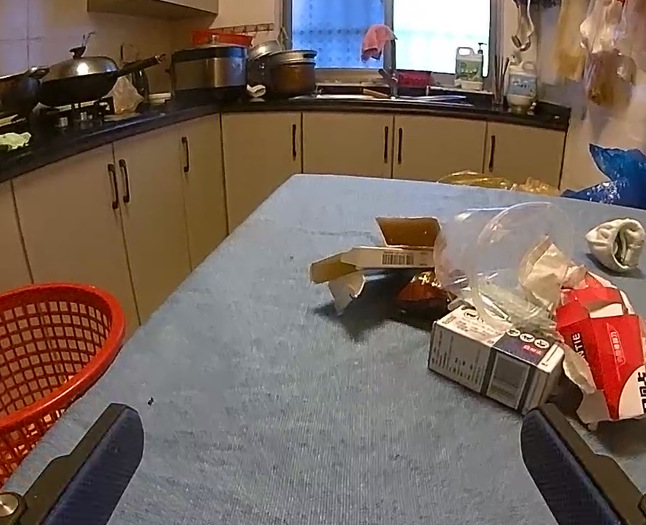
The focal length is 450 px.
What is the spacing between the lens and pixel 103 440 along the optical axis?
3.40 inches

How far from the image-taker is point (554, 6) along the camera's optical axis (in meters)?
1.466

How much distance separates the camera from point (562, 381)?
0.242 m

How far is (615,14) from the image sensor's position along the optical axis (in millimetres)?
908

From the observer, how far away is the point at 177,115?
144.1cm

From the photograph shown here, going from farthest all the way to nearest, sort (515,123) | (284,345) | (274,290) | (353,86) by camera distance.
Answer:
(353,86), (515,123), (274,290), (284,345)

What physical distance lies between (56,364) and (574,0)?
1.766 meters

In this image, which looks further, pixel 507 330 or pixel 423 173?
pixel 423 173

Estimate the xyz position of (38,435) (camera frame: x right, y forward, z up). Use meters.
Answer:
(-0.164, 0.204, -0.097)

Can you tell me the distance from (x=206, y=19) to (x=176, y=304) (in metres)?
2.317

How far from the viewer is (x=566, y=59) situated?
51.20 inches

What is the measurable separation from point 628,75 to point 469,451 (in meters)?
1.243

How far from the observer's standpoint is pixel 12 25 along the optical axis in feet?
3.676

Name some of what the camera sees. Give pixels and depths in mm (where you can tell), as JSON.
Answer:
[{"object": "crumpled pale wad", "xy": [620, 242], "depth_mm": 406}, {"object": "blue cloth", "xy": [337, 521], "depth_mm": 167}, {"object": "red mesh basket", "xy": [6, 369]}, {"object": "clear plastic bag", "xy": [504, 245]}, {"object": "blue bag", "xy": [627, 176], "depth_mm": 907}, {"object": "torn red carton", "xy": [616, 358], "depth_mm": 200}]

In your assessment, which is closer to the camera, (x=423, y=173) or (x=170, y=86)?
(x=423, y=173)

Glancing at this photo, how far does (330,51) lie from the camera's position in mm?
2260

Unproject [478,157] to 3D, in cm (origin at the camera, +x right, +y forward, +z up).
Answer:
(61.6, 166.3, 41.8)

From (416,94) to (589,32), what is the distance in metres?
1.097
